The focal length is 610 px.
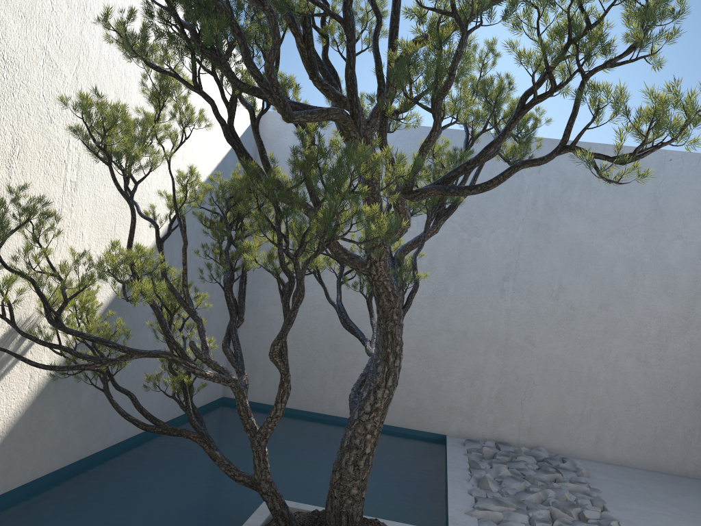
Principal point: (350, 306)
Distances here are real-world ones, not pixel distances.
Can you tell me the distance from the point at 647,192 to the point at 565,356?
5.16 feet

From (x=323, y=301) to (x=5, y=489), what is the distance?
3.22 metres

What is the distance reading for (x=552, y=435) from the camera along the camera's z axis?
5.37 m

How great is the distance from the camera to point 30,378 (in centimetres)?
299

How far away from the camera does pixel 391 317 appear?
269 cm

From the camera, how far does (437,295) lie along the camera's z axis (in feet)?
18.1

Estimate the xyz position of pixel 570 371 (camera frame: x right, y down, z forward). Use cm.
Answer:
(194, 57, 534)

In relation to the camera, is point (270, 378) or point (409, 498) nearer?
point (409, 498)

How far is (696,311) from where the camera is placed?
5175mm

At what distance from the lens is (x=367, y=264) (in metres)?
2.67

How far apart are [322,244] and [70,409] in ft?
7.11

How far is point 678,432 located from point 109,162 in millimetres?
5023

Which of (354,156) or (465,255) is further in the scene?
(465,255)

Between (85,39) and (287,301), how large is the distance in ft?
6.08

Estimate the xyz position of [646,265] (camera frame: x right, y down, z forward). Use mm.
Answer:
(2559, -359, 5233)

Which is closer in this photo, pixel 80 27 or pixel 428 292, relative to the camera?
pixel 80 27

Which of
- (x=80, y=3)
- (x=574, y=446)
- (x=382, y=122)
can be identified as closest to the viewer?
(x=382, y=122)

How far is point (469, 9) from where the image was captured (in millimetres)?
1601

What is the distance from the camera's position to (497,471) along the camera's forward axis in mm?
4379

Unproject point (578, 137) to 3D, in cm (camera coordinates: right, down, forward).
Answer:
(63, -46, 166)

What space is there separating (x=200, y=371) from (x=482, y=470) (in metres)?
2.62

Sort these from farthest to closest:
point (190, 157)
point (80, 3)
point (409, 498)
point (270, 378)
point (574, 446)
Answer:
point (270, 378), point (574, 446), point (190, 157), point (409, 498), point (80, 3)

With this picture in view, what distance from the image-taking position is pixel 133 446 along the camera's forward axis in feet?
13.4
